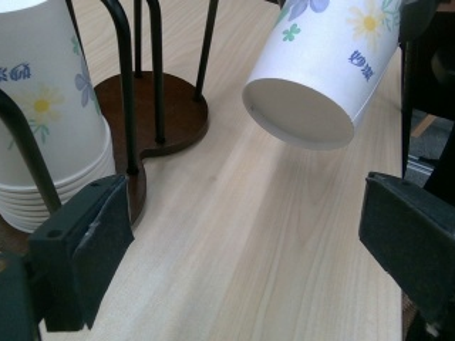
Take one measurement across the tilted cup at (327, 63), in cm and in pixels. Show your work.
Real size: about 5.0 cm
Edge pixels: (269, 35), (375, 86)
Size in the image = sqrt((375 - 269)^2 + (86 - 35)^2) = 118 px
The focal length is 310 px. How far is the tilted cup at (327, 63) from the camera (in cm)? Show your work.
Distance = focal length * real size / size in the image = 310 * 5.0 / 118 = 13.1 cm
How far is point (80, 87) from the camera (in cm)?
14.0
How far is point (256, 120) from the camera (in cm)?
16.1
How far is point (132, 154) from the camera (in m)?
0.207
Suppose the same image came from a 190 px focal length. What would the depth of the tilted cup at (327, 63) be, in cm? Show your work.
Distance = focal length * real size / size in the image = 190 * 5.0 / 118 = 8.1 cm
